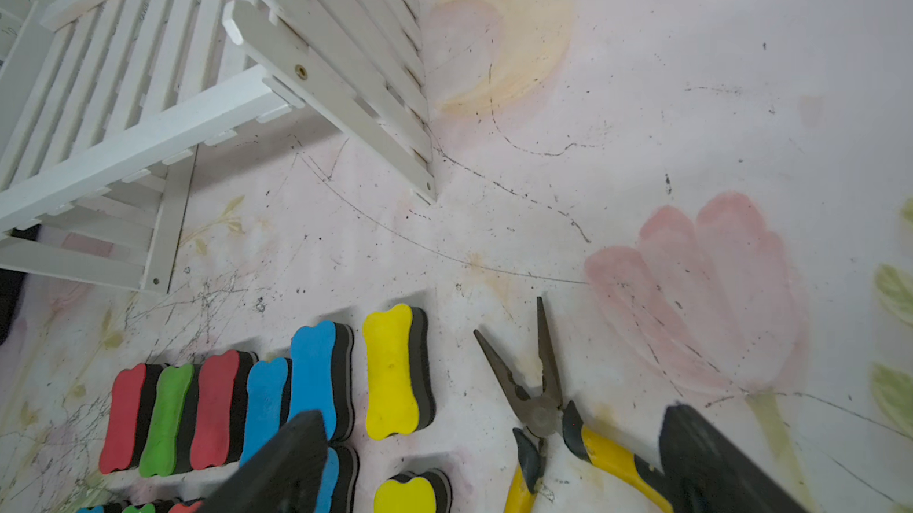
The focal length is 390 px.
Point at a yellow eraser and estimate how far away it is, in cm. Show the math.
Location: (399, 406)
Edge pixels: (368, 372), (428, 370)
Apparent size = sqrt((428 - 368)^2 + (372 - 370)^2) = 60 px
Actual size ≈ 3.7 cm
Depth = focal length * actual size / apparent size = 390 * 3.7 / 60 = 24.1 cm
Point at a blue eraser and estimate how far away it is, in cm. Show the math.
Location: (322, 343)
Edge pixels: (291, 380), (350, 380)
Apparent size = 350 - 291 = 59 px
Actual size ≈ 4.0 cm
Depth = focal length * actual size / apparent size = 390 * 4.0 / 59 = 26.4 cm
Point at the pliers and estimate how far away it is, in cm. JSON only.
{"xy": [542, 410], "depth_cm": 21.0}
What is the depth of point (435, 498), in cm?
20.7
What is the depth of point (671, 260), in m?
0.22
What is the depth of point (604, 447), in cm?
19.3
